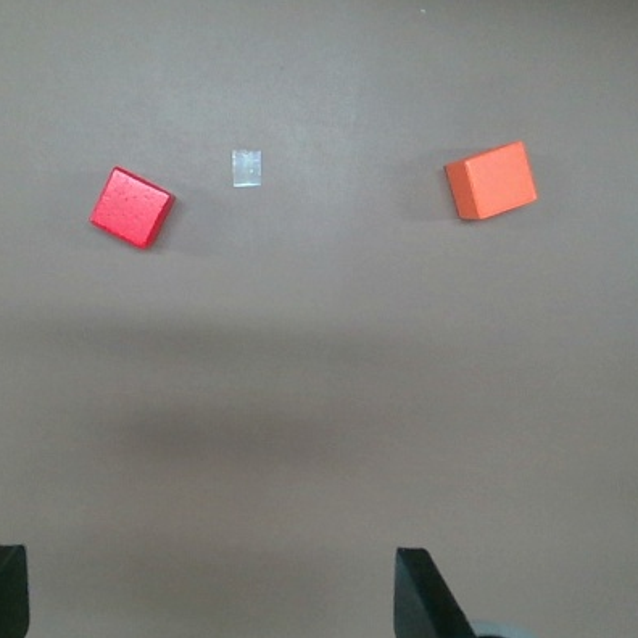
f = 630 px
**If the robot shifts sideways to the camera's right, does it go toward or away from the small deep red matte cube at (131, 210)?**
Away from

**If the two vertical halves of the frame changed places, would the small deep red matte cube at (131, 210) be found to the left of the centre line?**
No

